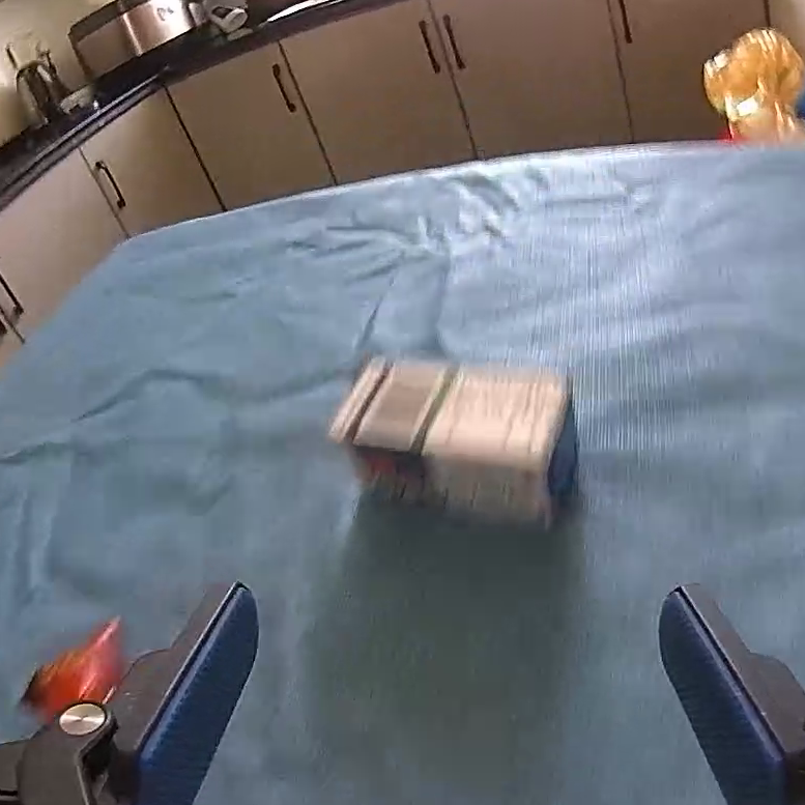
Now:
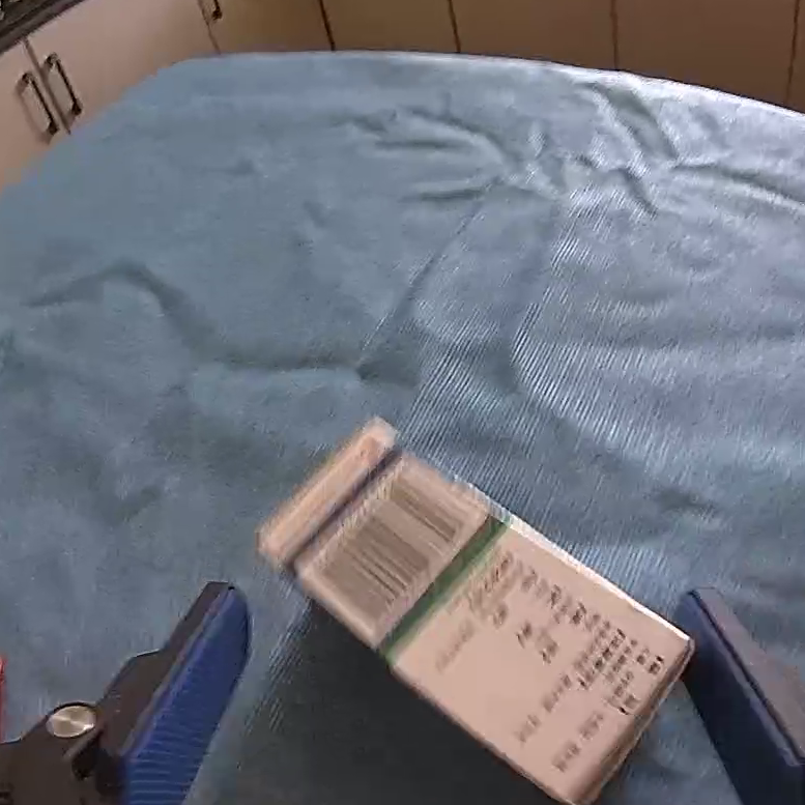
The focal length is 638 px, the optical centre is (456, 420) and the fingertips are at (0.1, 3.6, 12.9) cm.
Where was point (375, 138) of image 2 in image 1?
[311, 252]
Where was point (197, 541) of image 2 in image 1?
[271, 494]
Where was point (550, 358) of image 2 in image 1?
[463, 333]
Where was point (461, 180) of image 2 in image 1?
[380, 261]
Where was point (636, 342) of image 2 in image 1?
[514, 311]
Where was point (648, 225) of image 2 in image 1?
[506, 249]
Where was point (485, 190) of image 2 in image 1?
[397, 262]
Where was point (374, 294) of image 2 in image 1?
[345, 335]
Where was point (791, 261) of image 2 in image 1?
[607, 241]
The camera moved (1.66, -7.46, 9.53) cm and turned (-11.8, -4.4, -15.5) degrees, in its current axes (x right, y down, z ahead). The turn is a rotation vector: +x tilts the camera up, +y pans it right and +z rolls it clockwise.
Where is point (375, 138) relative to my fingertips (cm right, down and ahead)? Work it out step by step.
Same point in image 1: (311, 252)
Lens distortion: too large to triangulate
Depth: about 27.3 cm
Right of the camera: about -3.7 cm
Down from the camera: about -13.1 cm
Offset = (right, down, depth) - fingertips = (-3.7, -13.1, 27.3) - (0.1, 3.6, 12.9) = (-3.8, -16.7, 14.4) cm
Between the fingers? no
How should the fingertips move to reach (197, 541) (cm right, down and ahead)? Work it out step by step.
Same point in image 1: (271, 494)
Lens distortion: noticeable, but triangulation still works here
Without the rotation = (271, 494) rotated by (11.8, 4.4, 15.5) degrees = (327, 319)
Shift in y = 319 - 541 = -222 px
Pixels from centre = 319 - 420 = -101 px
Depth = (focal length * move down - pixels from centre * move ahead) / shift = (638 * (-7.46) - (-101) * 9.53) / (-222) = (-4759.48 - (-962.53)) / (-222) = -3796.95 / (-222) = 17.1 cm
Right of the camera: about -7.5 cm
Down from the camera: about 3.5 cm
Offset = (right, down, depth) - fingertips = (-7.5, 3.5, 17.1) - (0.1, 3.6, 12.9) = (-7.6, -0.1, 4.2) cm
Between the fingers? no
